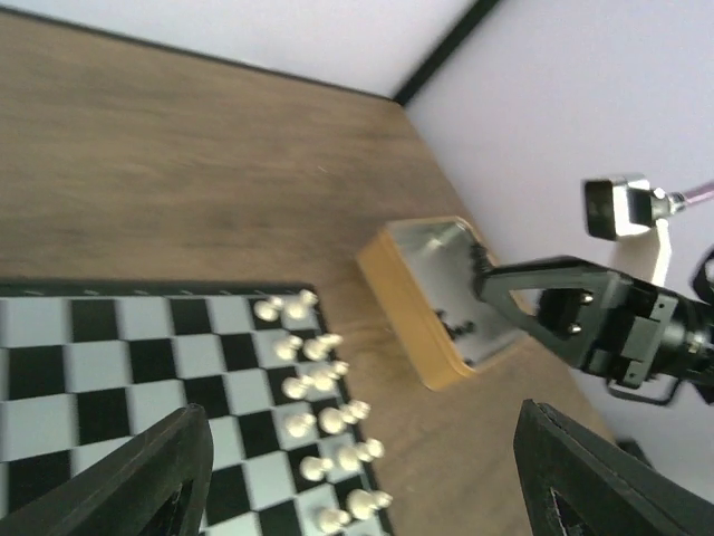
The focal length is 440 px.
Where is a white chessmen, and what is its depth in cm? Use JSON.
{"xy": [314, 468], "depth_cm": 31.5}
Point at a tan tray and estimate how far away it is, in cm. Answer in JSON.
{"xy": [415, 281], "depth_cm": 45.4}
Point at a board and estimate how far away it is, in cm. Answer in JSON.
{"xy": [103, 357], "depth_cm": 27.6}
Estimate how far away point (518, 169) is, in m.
0.75
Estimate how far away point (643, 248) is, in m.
0.28
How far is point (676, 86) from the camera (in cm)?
59.5
